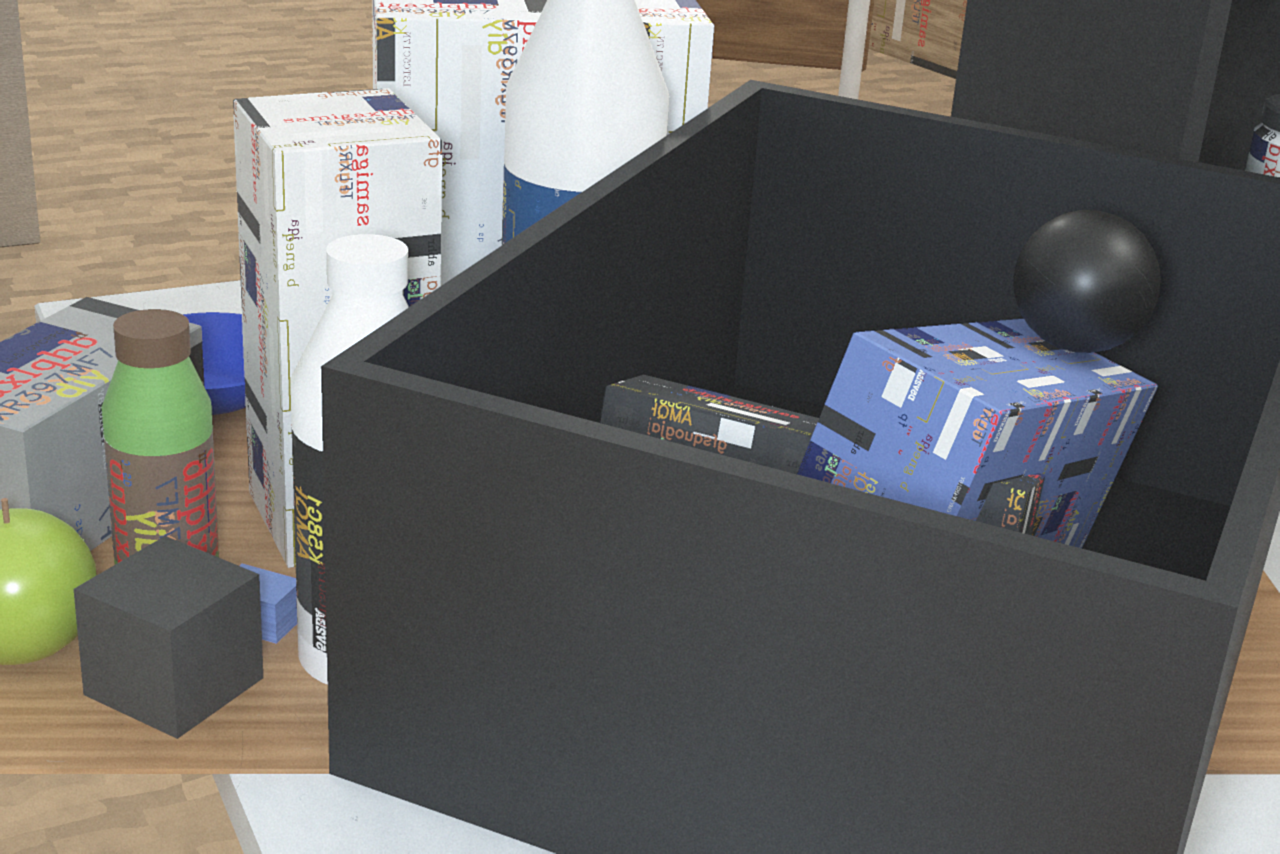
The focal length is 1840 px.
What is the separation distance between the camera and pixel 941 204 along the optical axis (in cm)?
91.6

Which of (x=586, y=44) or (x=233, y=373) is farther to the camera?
(x=233, y=373)

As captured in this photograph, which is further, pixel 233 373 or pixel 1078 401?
pixel 233 373

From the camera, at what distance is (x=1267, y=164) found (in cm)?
112.6

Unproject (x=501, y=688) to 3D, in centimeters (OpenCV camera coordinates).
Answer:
(-4.8, 9.1, 63.8)

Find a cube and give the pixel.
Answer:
(169, 635)

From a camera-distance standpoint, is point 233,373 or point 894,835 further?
point 233,373

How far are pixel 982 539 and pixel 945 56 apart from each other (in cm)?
431.1

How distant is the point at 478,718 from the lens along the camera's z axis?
648mm

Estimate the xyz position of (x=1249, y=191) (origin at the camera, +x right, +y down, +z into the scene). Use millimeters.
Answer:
(282, -109, 851)

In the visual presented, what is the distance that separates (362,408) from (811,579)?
0.162 m

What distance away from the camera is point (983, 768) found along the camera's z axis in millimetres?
568

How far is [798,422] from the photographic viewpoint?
75.3 cm

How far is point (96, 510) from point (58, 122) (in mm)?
3369

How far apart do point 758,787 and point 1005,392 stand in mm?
191

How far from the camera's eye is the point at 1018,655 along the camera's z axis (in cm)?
54.7

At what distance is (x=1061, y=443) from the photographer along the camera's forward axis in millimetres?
741

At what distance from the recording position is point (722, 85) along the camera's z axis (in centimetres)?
450.0
